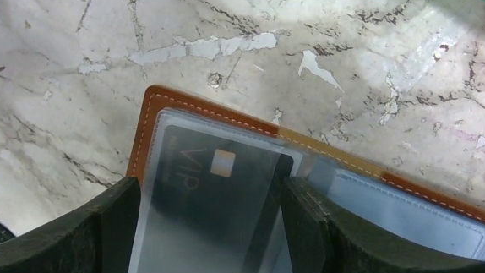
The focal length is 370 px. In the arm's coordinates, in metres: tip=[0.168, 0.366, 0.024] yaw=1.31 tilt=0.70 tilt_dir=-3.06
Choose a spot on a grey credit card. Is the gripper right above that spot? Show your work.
Grey credit card: pixel (211, 215)
Where the gripper would land: (215, 180)
Offset right in the image ≈ -0.002 m
Offset up in the image ≈ -0.016 m
Image right, in the arm's axes = (cos(yaw), sin(yaw)) = (cos(1.31), sin(1.31)) = (0.258, 0.966)
Image up, in the arm's axes = (-sin(yaw), cos(yaw)) = (-0.966, 0.258)
Move = offset right × image right + offset up × image up = -0.002 × (0.258, 0.966) + (-0.016) × (-0.966, 0.258) = (0.015, -0.006) m
New position = tip + move = (0.168, 0.366) + (0.015, -0.006) = (0.183, 0.360) m
Length of the move = √(0.015² + (-0.006)²) = 0.016 m
Lined up (within 0.02 m)? 0.016 < 0.02, so yes
